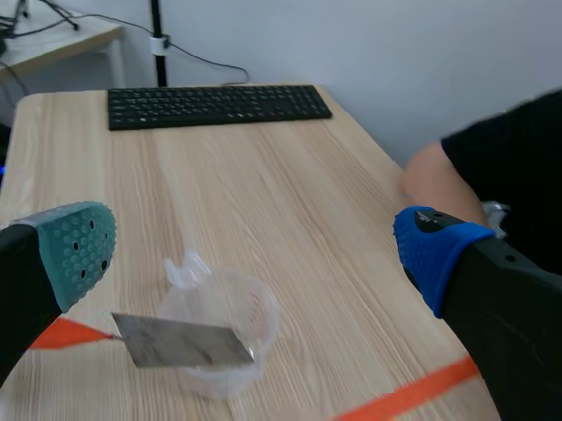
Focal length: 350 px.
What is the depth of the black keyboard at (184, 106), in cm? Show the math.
Real size ≈ 40.8 cm
Edge pixels: (108, 109), (324, 103)
Size in the image = √((324 - 108)² + (109 - 103)²) = 216 px
Depth = focal length · real size / size in the image = 350 · 40.8 / 216 = 66.1 cm
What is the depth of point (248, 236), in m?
0.446
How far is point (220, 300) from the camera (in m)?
0.325
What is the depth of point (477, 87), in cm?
69.7
